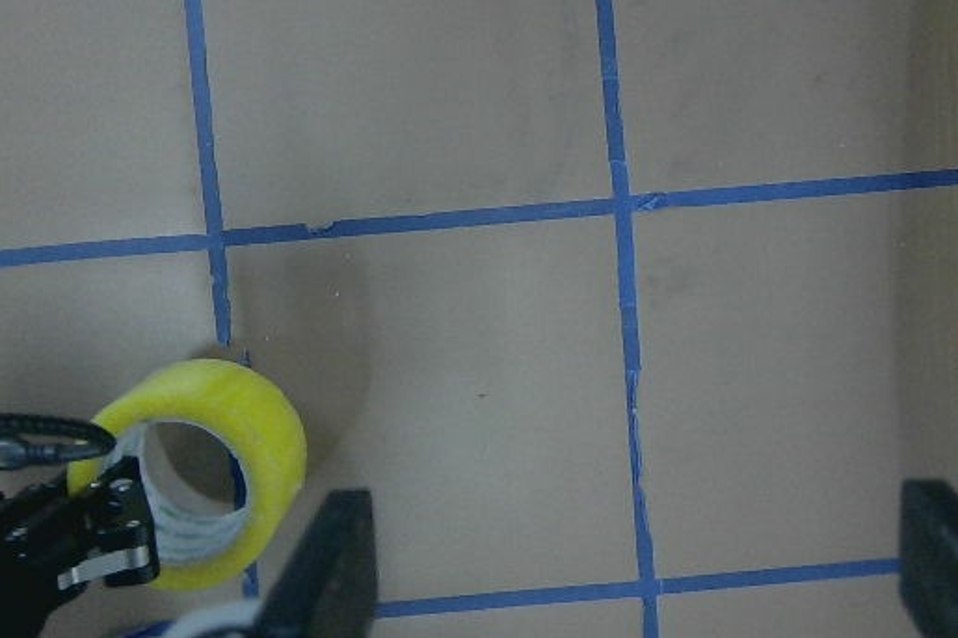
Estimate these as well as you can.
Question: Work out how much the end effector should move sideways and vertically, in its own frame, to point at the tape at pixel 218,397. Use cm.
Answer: Left 20.1cm; down 8.2cm.

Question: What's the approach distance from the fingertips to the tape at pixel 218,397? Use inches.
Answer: 11.5in.

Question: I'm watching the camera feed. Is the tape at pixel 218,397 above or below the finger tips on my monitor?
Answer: Above.

